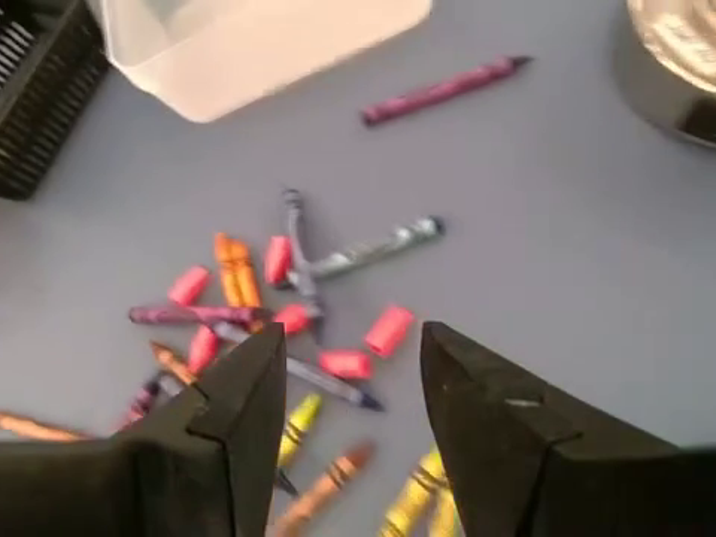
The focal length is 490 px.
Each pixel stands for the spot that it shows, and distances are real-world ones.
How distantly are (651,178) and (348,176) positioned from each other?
0.472ft

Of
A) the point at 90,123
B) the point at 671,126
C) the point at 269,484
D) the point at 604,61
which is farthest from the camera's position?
the point at 90,123

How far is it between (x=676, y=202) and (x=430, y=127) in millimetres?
119

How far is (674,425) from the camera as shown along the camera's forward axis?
0.678ft

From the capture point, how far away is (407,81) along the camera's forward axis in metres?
0.28

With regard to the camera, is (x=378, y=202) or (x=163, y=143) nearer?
(x=378, y=202)

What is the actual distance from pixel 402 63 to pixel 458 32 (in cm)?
3.6

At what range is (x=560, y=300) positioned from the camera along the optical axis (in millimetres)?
229

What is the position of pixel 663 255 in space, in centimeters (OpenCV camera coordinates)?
(13.2, -0.6, 22.7)

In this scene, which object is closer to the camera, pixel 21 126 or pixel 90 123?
pixel 21 126

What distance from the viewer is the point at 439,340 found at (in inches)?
3.65

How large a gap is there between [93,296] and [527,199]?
252 millimetres

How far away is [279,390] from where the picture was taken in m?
0.09

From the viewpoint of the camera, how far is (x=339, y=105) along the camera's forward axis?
28.5cm

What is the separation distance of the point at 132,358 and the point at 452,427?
9.04 inches

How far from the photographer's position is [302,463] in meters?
0.23

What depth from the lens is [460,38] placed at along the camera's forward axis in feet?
0.93

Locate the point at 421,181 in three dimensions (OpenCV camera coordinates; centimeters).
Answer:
(3.2, -4.6, 26.0)

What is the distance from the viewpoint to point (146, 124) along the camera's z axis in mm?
313

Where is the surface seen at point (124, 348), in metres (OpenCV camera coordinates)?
(-0.135, 0.046, 0.266)

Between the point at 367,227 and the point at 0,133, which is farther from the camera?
the point at 0,133

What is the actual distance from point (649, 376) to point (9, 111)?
0.37m

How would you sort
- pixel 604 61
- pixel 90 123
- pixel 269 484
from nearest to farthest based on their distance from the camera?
1. pixel 269 484
2. pixel 604 61
3. pixel 90 123
